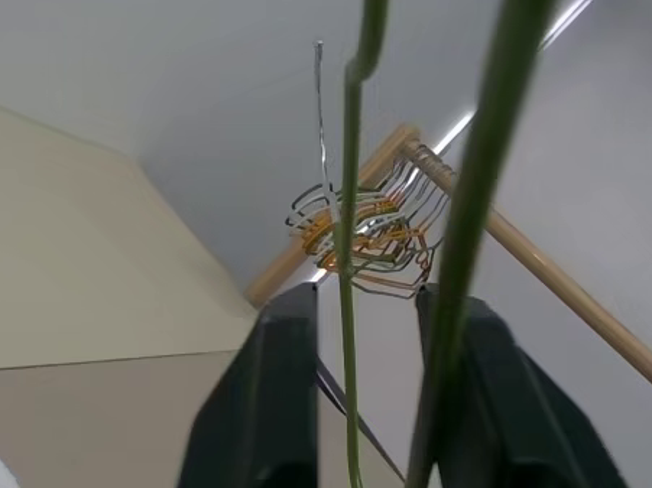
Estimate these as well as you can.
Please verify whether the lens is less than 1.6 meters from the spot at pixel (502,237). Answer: yes
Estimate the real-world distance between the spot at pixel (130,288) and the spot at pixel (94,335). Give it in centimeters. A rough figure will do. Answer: That's roughly 12 centimeters.
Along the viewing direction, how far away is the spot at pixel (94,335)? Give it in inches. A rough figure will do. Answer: About 18 inches from the camera.
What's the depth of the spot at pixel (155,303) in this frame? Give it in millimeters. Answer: I'd estimate 574 millimeters.
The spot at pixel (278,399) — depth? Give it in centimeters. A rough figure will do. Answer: Estimated at 7 centimeters.
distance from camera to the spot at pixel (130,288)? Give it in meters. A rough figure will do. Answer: Roughly 0.56 meters from the viewpoint.
